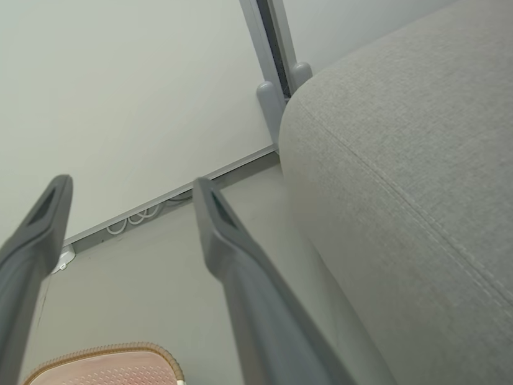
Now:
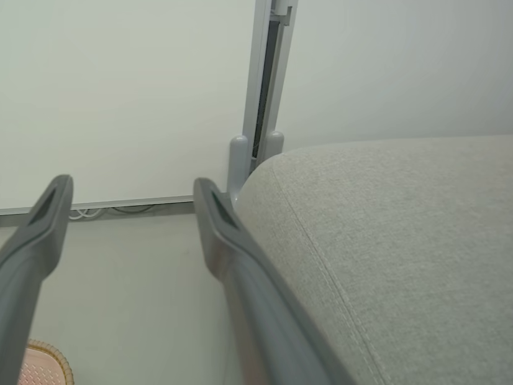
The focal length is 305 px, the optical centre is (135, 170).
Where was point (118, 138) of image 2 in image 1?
[146, 133]
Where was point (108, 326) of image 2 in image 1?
[202, 310]
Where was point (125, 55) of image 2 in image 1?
[120, 56]
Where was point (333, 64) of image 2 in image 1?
out of view
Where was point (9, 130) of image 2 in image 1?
[48, 166]
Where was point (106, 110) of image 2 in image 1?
[124, 113]
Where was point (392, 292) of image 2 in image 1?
[459, 176]
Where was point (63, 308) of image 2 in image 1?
[155, 307]
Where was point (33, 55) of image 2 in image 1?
[41, 92]
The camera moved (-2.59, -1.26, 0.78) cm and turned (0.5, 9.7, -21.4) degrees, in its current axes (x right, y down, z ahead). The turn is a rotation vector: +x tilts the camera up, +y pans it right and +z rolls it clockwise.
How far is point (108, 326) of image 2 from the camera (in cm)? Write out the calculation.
In image 1: (202, 310)
Lens distortion: small
With the camera's turn undone = (202, 310) rotated by (-0.5, -9.7, 21.4) degrees = (95, 317)
Disparity in x = 95 - 108 = -13 px
Pixels from centre = 95 - 135 = -40 px
Depth = (focal length · move right - pixels from centre · move ahead) / disparity = (305 · (-2.59) - (-40) · 0.78) / (-13) = (-789.95 - (-31.2)) / (-13) = -758.75 / (-13) = 58.4 cm
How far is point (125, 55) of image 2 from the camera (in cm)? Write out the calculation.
In image 1: (120, 56)
Lens distortion: small
With the camera's turn undone = (120, 56) rotated by (-0.5, -9.7, 21.4) degrees = (112, 51)
Disparity in x = 112 - 125 = -13 px
Pixels from centre = 112 - 135 = -23 px
Depth = (focal length · move right - pixels from centre · move ahead) / disparity = (305 · (-2.59) - (-23) · 0.78) / (-13) = (-789.95 - (-17.94)) / (-13) = -772.01 / (-13) = 59.4 cm
